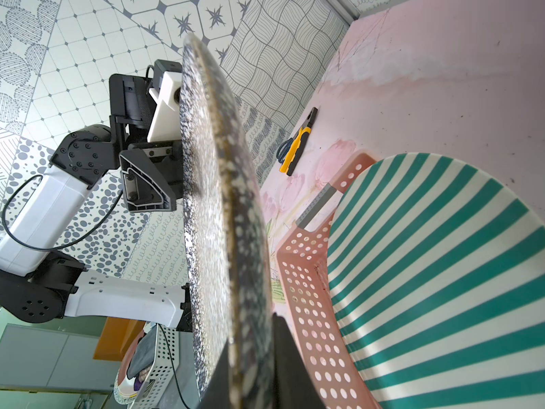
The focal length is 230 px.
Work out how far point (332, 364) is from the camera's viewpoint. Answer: 29.0 centimeters, roughly.
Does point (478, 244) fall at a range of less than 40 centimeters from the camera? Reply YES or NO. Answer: YES
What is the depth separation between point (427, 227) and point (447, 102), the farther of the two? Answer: 11.2 centimeters behind.
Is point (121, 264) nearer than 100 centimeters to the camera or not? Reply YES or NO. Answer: YES
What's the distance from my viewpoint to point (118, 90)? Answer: Depth: 28.8 centimeters.
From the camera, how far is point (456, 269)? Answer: 20.0 centimeters, roughly.
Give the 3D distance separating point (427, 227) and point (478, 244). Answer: Somewhere around 4.1 centimeters.
